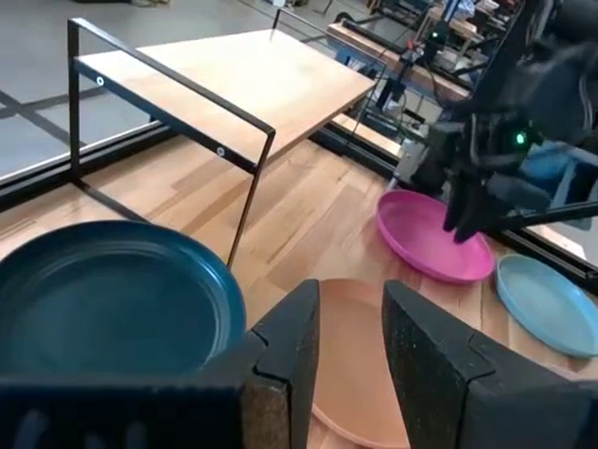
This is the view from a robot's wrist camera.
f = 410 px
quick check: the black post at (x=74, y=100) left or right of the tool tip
left
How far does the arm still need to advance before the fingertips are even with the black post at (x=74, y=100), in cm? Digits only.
30.6
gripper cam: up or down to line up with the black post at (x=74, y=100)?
up
